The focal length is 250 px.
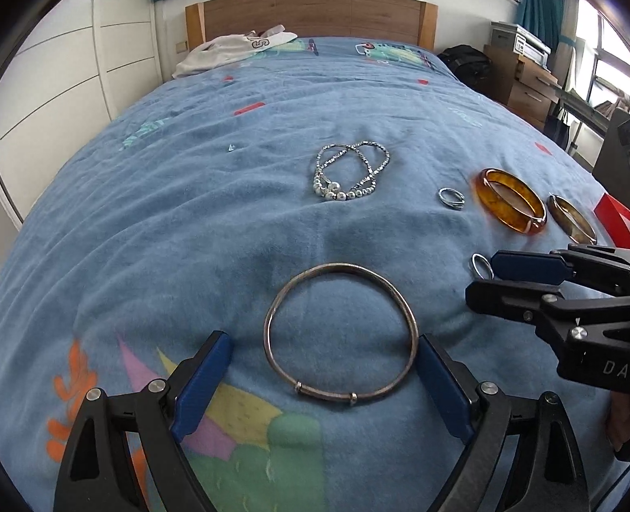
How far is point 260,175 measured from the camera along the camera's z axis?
17.1 cm

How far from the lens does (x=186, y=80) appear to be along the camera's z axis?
65.4cm

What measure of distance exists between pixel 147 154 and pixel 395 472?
33.1cm

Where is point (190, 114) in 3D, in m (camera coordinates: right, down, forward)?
(-0.189, -0.216, 0.301)

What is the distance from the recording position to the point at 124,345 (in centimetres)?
9.2

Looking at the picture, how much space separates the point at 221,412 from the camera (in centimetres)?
8.0

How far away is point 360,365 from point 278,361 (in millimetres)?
34

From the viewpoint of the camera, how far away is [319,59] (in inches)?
27.91

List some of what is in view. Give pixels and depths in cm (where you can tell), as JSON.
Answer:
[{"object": "blue bedspread", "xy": [194, 232], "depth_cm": 13.5}, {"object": "thin silver bangle", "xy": [341, 329]}, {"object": "wooden headboard", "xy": [316, 14]}, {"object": "red box", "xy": [615, 218]}, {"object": "white garment", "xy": [231, 50]}]

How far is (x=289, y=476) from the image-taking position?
0.214 feet

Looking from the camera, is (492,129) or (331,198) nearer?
(331,198)

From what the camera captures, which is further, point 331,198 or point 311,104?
point 311,104

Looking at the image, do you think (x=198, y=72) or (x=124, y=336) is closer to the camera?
(x=124, y=336)

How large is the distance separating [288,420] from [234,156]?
193 millimetres

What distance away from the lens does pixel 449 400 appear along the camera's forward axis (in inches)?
2.58

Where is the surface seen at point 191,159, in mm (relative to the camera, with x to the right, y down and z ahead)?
(-112, -88, 195)

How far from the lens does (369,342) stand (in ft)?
0.331

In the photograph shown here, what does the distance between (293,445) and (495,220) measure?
18.4cm
